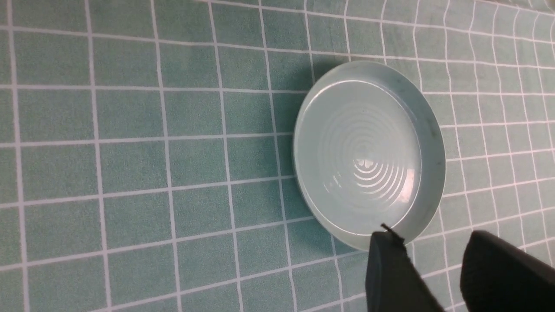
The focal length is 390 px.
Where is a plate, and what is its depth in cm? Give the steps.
Position in the image: (369, 150)
Edge pixels: (350, 62), (382, 222)
Apparent size = sqrt((382 - 350)^2 + (222 - 62)^2) = 163 px
True size ≈ 16.3 cm
Distance from the camera = focal length * true size / apparent size = 390 * 16.3 / 163 = 39.0 cm
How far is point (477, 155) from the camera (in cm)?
50.2
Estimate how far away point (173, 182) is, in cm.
31.0
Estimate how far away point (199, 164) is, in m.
0.322
